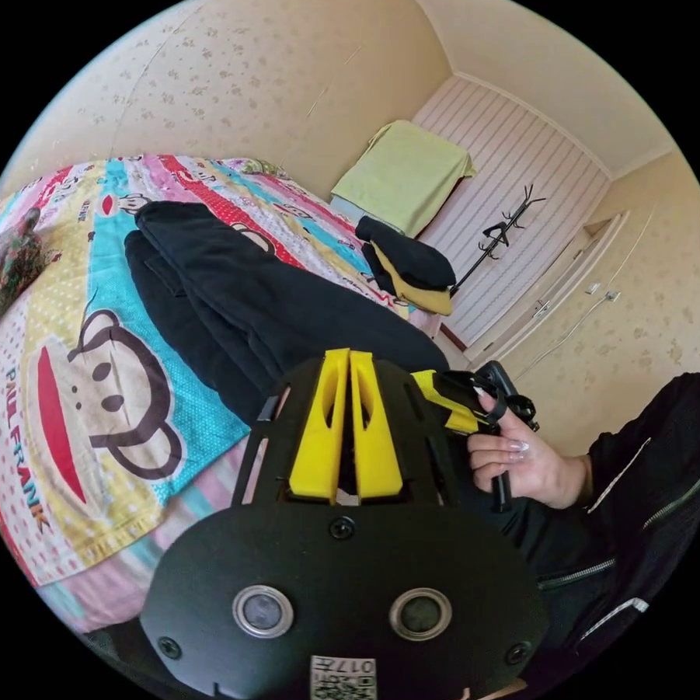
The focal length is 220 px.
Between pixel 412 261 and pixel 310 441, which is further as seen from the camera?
pixel 412 261

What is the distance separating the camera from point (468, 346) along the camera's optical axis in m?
2.701

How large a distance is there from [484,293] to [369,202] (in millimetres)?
1677

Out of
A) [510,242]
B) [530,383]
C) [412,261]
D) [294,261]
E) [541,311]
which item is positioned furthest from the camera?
[510,242]

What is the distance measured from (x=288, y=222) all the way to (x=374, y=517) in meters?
0.885

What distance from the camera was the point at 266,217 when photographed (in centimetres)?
64.3

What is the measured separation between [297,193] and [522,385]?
1.875 metres

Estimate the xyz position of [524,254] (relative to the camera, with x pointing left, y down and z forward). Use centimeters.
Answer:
(-192.5, -108.2, 183.9)

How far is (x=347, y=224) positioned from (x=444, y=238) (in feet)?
5.657

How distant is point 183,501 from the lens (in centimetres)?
13.0

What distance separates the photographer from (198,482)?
14.8 centimetres

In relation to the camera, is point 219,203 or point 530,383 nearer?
point 219,203

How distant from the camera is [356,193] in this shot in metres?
2.018

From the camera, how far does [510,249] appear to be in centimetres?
190.3

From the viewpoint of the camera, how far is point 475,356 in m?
2.621

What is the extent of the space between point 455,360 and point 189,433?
9.124 ft

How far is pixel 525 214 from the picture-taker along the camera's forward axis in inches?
63.83

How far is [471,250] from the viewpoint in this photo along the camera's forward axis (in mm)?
2180

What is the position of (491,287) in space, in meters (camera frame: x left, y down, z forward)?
(-1.671, -0.750, 2.223)

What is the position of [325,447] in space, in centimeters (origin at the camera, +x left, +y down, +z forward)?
(0.8, 3.4, 7.1)

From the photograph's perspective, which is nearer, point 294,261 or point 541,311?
point 294,261

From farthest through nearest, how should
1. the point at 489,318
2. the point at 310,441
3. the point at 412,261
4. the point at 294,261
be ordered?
the point at 489,318
the point at 412,261
the point at 294,261
the point at 310,441

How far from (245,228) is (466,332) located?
279.8 cm
